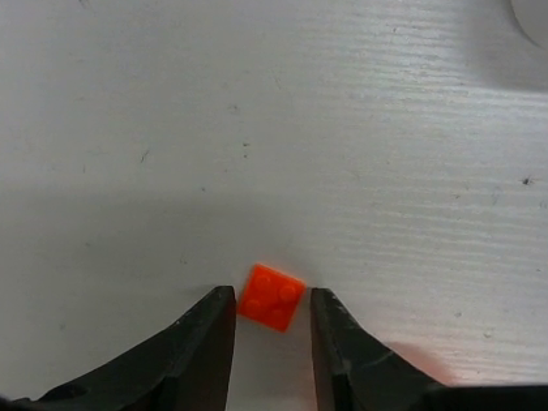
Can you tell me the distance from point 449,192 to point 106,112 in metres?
0.101

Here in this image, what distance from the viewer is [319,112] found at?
14.6 cm

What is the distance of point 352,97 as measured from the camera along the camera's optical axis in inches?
5.71

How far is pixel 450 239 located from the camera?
0.147m

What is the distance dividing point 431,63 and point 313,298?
0.073m

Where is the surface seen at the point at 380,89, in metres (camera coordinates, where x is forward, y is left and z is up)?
(0.144, -0.030, 0.032)

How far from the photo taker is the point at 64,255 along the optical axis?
15.4 cm

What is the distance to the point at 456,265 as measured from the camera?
14.7 centimetres

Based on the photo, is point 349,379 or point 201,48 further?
point 201,48

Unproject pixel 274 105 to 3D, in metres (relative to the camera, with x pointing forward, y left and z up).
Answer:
(0.146, 0.000, 0.028)

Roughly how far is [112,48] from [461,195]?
107 millimetres

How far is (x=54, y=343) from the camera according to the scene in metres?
0.156

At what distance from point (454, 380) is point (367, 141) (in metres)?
0.077

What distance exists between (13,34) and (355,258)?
0.116m

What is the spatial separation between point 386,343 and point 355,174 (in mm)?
52

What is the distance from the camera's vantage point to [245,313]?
151mm

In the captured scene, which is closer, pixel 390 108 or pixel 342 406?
pixel 342 406

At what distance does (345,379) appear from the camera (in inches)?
3.14

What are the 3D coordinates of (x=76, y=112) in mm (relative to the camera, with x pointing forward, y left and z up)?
(150, 56, 26)

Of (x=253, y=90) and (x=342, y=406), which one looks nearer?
(x=342, y=406)

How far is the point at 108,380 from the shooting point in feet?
0.264
